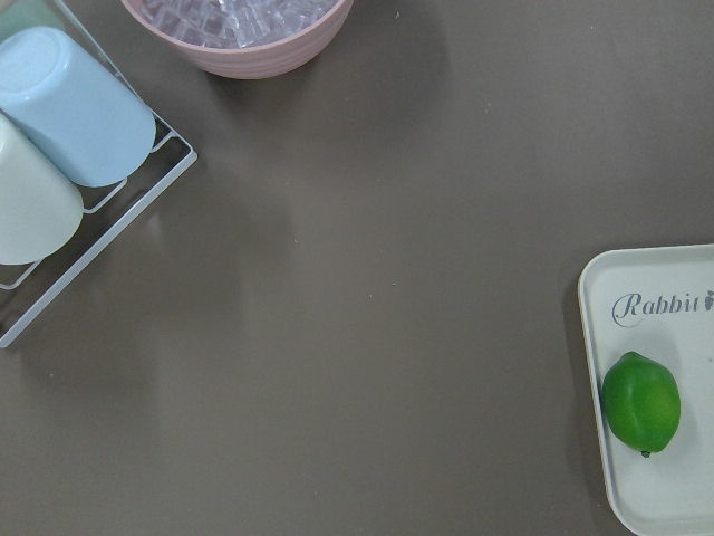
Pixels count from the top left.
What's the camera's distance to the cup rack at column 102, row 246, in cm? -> Its depth is about 43.2 centimetres.
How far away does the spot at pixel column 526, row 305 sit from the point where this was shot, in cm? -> About 42.7 centimetres from the camera.
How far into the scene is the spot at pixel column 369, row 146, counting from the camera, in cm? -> I'd say 45.4 centimetres.
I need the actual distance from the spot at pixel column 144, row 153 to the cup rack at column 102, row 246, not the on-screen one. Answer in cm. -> Best guess: 11.5 centimetres.
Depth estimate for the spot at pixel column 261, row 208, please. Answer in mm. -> Roughly 442 millimetres from the viewpoint.
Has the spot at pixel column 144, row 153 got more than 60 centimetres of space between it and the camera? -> nope
